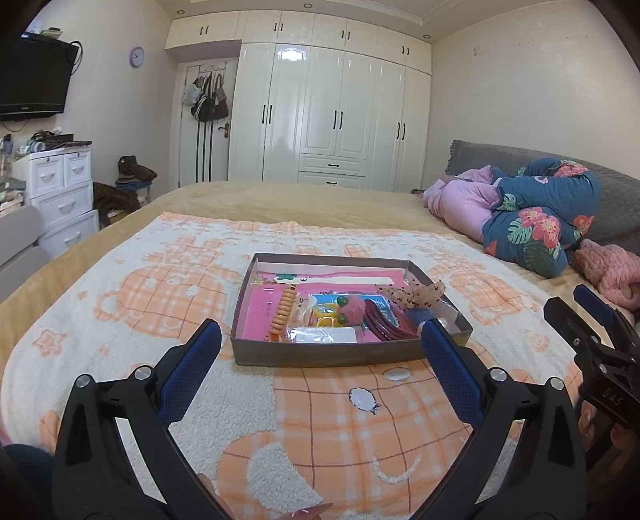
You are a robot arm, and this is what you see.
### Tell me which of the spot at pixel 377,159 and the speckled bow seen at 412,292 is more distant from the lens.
The spot at pixel 377,159

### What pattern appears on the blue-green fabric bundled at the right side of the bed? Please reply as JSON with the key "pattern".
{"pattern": "floral"}

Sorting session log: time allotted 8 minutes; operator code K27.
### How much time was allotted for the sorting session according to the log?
The time allotted for the sorting session was 8 minutes.

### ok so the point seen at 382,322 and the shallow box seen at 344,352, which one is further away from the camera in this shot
The point seen at 382,322

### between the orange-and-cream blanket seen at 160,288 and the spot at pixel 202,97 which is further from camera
The spot at pixel 202,97

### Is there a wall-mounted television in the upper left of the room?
Yes, a dark television is mounted on the wall there.

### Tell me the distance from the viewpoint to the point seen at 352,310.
1.0 feet

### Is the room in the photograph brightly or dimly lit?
The room is brightly lit.

